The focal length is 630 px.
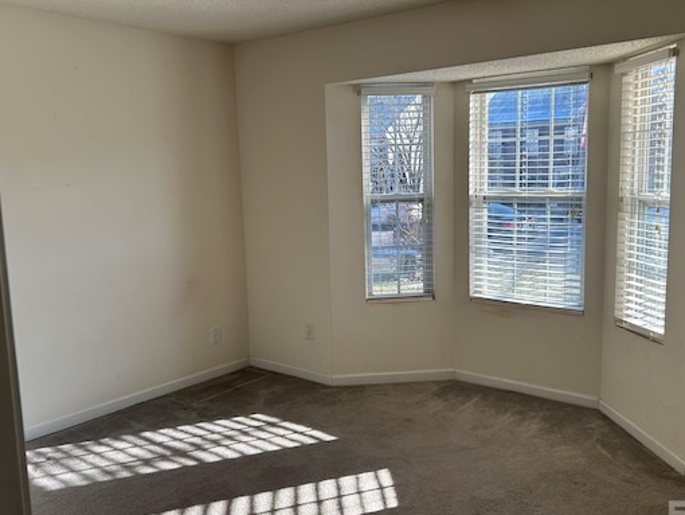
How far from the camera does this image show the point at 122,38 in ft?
13.2

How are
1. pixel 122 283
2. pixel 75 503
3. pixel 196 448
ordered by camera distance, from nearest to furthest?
pixel 75 503 → pixel 196 448 → pixel 122 283

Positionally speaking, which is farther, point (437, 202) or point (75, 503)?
point (437, 202)

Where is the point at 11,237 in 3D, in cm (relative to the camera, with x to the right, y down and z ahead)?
(-183, -11, 357)

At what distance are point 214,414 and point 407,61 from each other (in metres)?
2.51

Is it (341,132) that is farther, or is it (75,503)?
(341,132)

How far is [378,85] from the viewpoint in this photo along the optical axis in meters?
4.17

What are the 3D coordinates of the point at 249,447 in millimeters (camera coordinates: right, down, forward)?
(-511, 1042, 3485)

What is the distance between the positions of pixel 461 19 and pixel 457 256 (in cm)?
155

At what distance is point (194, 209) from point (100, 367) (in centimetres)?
123

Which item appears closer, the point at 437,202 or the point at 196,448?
the point at 196,448

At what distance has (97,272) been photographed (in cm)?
400

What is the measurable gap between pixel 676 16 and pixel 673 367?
1.66 meters

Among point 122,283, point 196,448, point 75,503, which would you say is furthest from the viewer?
point 122,283

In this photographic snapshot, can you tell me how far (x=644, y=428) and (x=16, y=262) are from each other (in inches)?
141

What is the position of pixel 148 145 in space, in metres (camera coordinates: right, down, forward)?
(-1.28, -0.74, 4.21)

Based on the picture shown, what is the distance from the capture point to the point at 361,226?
4.33 metres

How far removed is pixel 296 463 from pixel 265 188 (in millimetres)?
2114

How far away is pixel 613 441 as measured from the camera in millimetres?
3332

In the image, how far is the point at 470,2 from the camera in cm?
348

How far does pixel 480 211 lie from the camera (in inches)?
164

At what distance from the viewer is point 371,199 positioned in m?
4.32

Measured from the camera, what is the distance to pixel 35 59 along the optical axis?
3613mm
